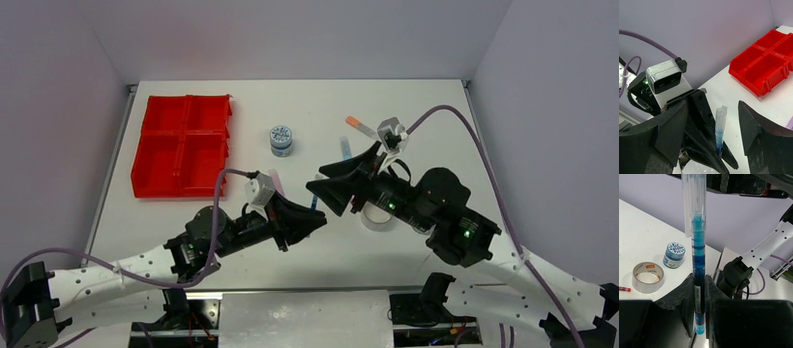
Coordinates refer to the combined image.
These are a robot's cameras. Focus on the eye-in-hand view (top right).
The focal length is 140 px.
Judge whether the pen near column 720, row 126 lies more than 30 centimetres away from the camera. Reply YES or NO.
NO
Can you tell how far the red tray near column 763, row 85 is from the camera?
About 51.3 centimetres.
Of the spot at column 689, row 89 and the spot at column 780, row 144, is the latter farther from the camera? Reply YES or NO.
NO
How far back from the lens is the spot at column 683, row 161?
Its depth is about 55.1 centimetres.
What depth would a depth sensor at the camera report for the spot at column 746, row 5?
About 74.0 centimetres from the camera.
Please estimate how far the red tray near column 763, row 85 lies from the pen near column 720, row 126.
Close to 40.7 centimetres.
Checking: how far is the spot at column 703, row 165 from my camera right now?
I'd estimate 49.5 centimetres.
